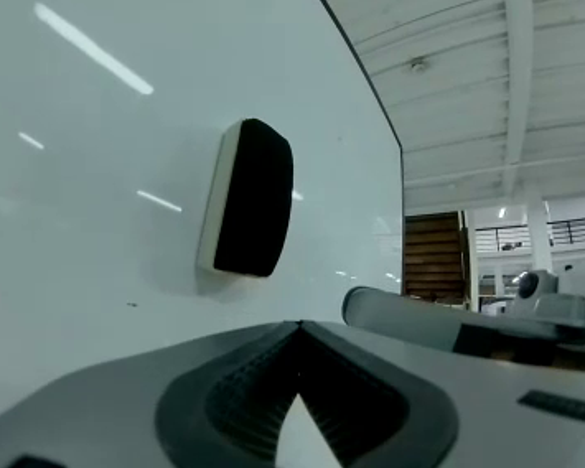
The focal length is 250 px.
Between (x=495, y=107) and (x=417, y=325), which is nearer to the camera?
(x=417, y=325)

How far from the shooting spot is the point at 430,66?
1.285 metres

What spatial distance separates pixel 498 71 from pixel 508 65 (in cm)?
8.2

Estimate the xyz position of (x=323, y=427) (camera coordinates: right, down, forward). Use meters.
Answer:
(0.013, 0.083, 0.093)

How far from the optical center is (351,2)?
0.995 metres

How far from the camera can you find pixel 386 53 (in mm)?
1274

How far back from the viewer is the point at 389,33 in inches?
44.76

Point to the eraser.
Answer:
[251,196]

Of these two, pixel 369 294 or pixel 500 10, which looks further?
pixel 500 10

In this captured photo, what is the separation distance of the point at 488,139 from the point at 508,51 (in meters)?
0.914

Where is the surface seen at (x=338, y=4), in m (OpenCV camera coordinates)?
(0.247, -1.254, 1.016)

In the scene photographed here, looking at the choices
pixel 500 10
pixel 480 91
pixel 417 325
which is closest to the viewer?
pixel 417 325

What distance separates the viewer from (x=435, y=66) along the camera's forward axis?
1.275m

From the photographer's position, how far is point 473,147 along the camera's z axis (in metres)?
1.904

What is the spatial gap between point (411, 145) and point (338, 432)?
2481mm

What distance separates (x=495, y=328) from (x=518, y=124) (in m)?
2.466

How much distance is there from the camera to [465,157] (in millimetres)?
2060

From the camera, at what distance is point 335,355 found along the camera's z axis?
8.3 cm
